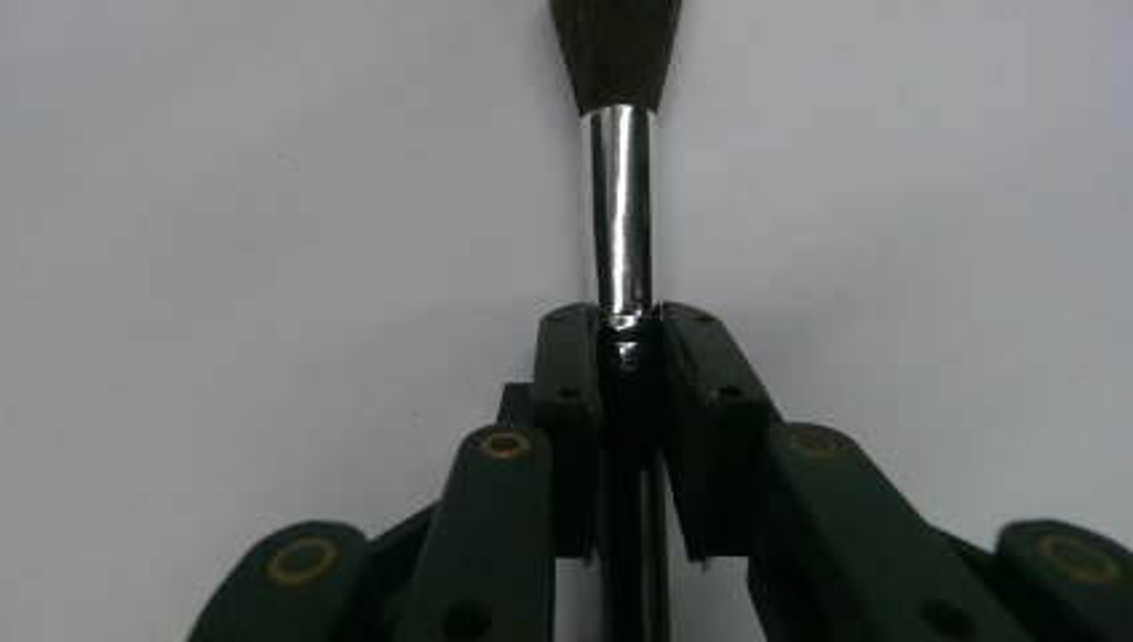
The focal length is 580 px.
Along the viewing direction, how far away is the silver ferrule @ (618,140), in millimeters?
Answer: approximately 89 millimeters
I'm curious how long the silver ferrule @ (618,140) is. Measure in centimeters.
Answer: approximately 3.4 centimeters
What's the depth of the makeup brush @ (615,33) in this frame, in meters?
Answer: approximately 0.090 meters
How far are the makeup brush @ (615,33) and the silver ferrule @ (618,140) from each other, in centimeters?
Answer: approximately 1.7 centimeters
